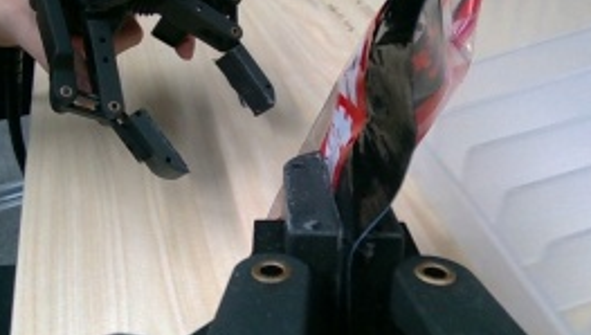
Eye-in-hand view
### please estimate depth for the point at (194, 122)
0.34 m

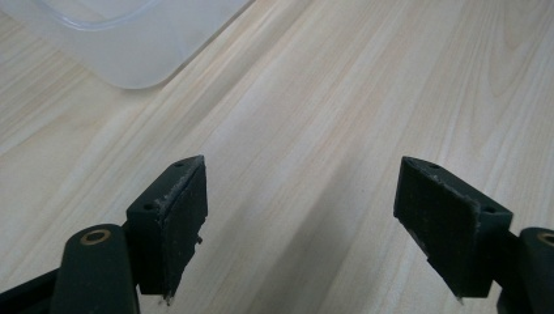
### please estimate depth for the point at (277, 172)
0.14 m

